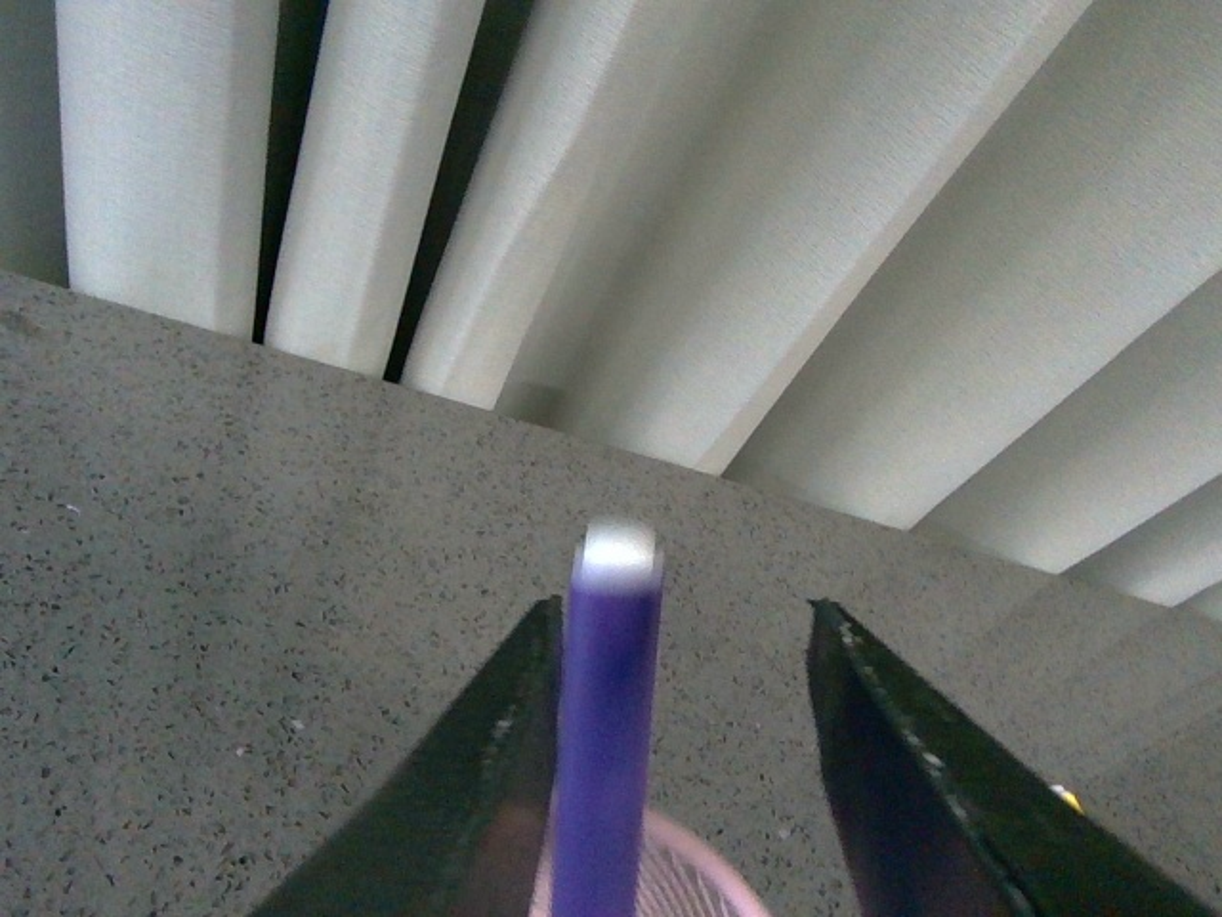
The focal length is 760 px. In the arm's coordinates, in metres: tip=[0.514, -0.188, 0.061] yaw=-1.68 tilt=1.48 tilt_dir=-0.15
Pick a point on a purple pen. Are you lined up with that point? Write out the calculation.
Purple pen: pixel (608, 667)
Spot straight below the gripper: below the picture
Error right in the picture: about -0.009 m
Error up in the picture: about -0.008 m (measured parallel to the ground, though from here the point appears above the landing spot)
Picture right, in the arm's axes = (cos(yaw), sin(yaw)) = (cos(-1.68), sin(-1.68)) = (-0.109, -0.994)
Picture up, in the arm's axes = (-sin(yaw), cos(yaw)) = (0.994, -0.109)
Move = error right * picture right + error up * picture up = -0.009 * (-0.109, -0.994) + (-0.008) * (0.994, -0.109) = (-0.007, 0.010) m
Goal = tip + move = (0.514, -0.188) + (-0.007, 0.010) = (0.507, -0.178) m
Distance to move = sqrt((-0.007)^2 + 0.010^2) = 0.012 m
Lined up (within 0.02 m)? 0.012 < 0.02, so yes
